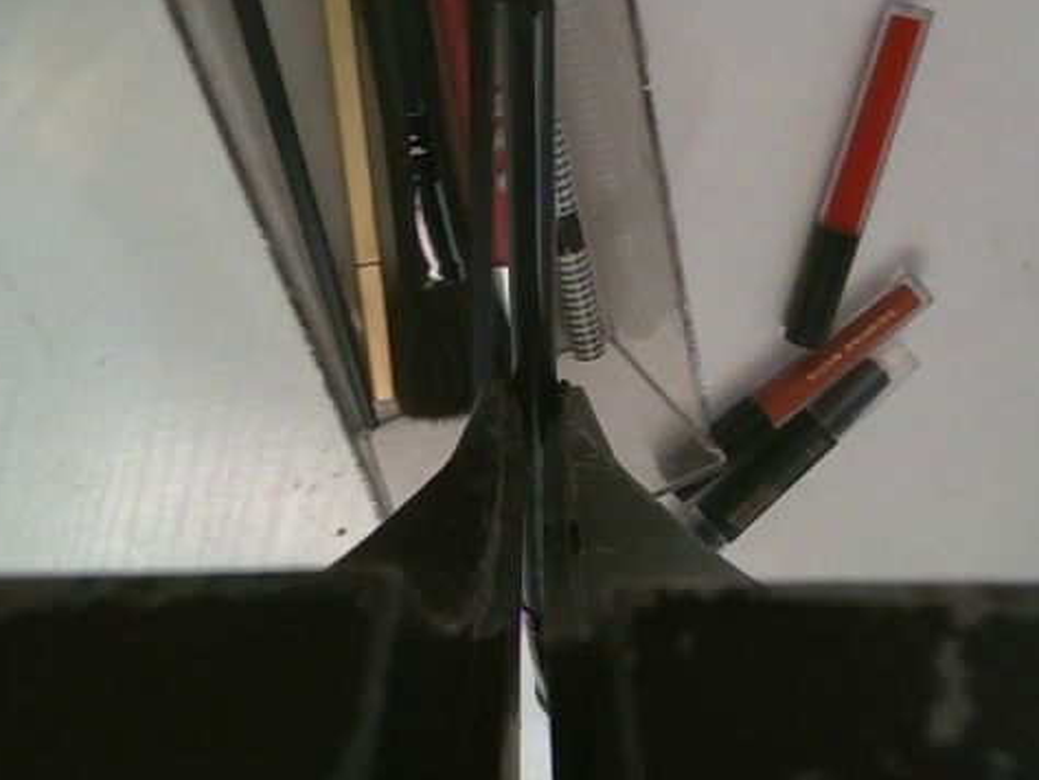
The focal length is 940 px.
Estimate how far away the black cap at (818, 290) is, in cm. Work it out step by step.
Real size ≈ 3.6 cm
Opposite edges: (802, 344), (837, 231)
Apparent size = sqrt((837 - 802)^2 + (344 - 231)^2) = 118 px
Depth = focal length * real size / apparent size = 940 * 3.6 / 118 = 28.7 cm
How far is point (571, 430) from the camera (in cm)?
12.0
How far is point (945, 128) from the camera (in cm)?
29.0
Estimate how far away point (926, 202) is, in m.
0.299
